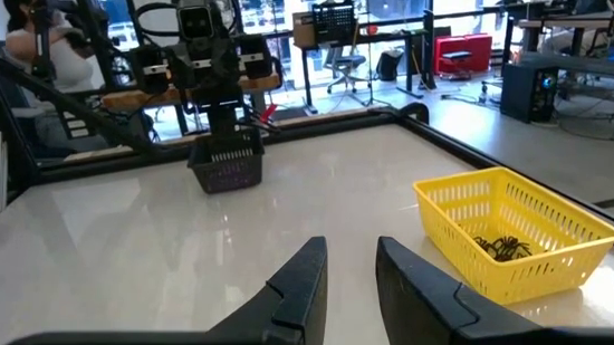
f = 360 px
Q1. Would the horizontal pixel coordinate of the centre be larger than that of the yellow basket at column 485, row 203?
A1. No.

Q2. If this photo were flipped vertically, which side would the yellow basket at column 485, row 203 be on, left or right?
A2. Right.

